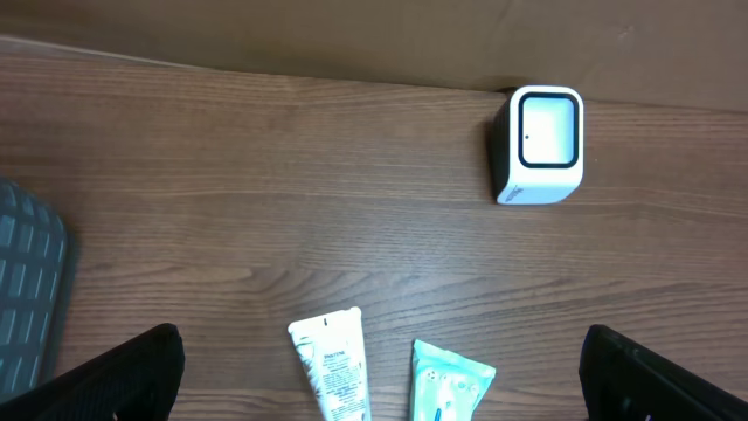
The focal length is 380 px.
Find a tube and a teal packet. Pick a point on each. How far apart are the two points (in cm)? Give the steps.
Tube: at (325, 335), depth ≈ 38.4 cm
Teal packet: at (452, 379), depth ≈ 38.8 cm
Difference in the image plane ≈ 13.8 cm
Depth difference = 38.8 - 38.4 = 0.4 cm
Straight-line distance = √(difference in the image plane² + depth difference²) = √(13.8² + 0.4²) = 13.8 cm
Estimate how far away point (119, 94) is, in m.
0.461
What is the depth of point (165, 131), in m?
0.454
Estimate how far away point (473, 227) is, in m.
0.466
